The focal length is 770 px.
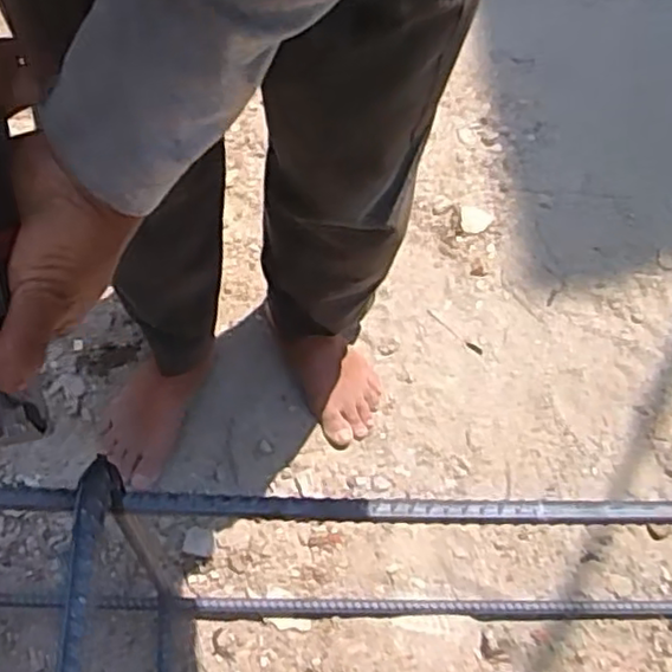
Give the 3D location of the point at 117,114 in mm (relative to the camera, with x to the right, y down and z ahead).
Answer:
(-93, -94, 321)

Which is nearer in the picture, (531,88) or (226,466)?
(226,466)

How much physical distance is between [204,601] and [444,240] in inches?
21.97

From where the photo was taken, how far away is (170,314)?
811 millimetres

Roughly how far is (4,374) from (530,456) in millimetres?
713

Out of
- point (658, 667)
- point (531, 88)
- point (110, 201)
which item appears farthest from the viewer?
point (531, 88)

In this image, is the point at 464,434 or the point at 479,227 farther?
the point at 479,227

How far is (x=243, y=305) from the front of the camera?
986mm

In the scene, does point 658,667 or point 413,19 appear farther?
point 658,667

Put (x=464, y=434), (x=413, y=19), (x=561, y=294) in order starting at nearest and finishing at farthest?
(x=413, y=19) < (x=464, y=434) < (x=561, y=294)

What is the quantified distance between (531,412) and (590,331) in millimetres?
138

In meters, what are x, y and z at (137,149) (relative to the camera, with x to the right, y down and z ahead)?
(-0.085, -0.080, 0.324)

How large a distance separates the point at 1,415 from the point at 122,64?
159 mm

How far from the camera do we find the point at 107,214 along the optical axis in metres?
0.341

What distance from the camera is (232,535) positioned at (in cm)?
84.7

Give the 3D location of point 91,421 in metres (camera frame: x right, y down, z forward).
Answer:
(-0.292, 0.102, 0.888)

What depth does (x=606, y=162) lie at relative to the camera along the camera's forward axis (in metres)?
1.125

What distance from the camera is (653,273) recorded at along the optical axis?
3.339ft

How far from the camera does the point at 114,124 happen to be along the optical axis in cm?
32.3

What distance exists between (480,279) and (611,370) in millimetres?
196

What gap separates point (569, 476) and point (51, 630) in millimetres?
598

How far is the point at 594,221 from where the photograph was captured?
1085 mm

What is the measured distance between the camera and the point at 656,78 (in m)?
1.192
